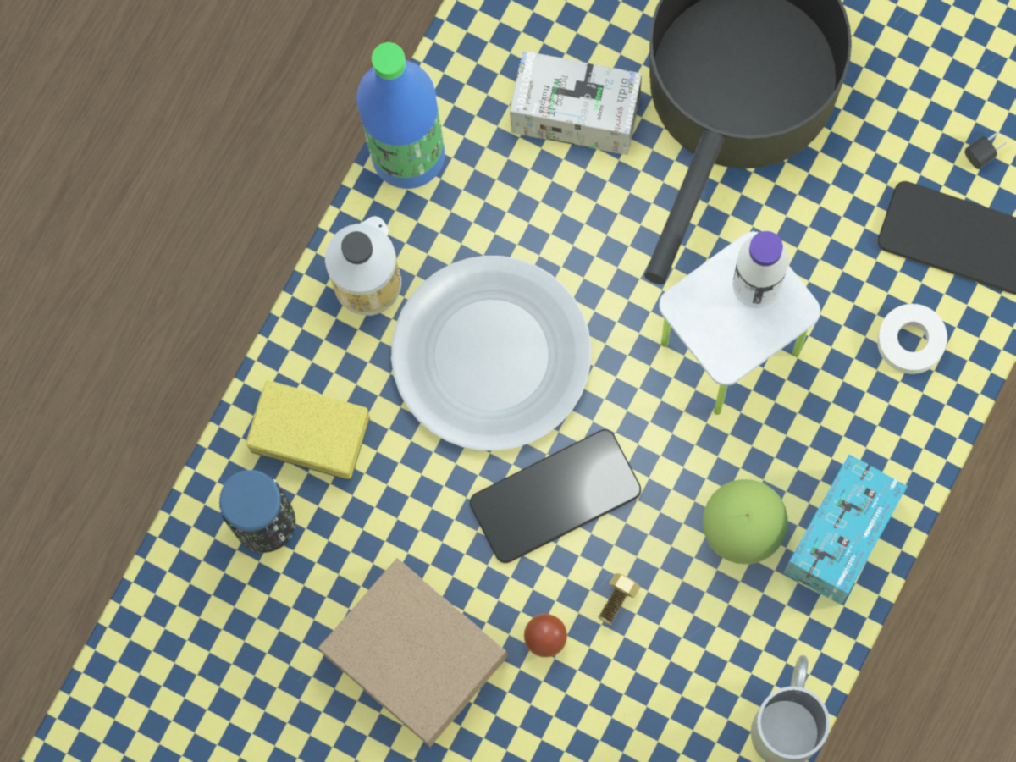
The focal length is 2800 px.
point-to-point distance the plug at pixel (982, 151)–the mug at pixel (791, 721) = 61 centimetres
sensor-to-plug at pixel (982, 151) distance = 283 centimetres
the bottle at pixel (363, 269)–the spot at (276, 441) distance = 20 centimetres
the mug at pixel (791, 721) depth = 273 centimetres
camera-to-bottle at pixel (363, 269) distance = 272 centimetres
